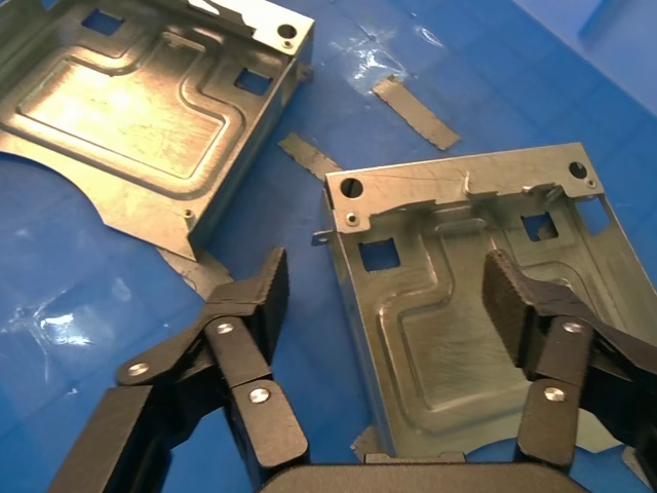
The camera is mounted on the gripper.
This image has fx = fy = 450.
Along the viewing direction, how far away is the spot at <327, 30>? Around 28.5cm.
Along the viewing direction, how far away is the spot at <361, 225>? Around 19.4cm.
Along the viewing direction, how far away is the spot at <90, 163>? Around 22.7cm.
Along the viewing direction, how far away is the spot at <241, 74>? Around 25.2cm.
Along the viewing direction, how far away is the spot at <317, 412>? Around 19.6cm.
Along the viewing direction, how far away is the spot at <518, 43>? Around 30.2cm.
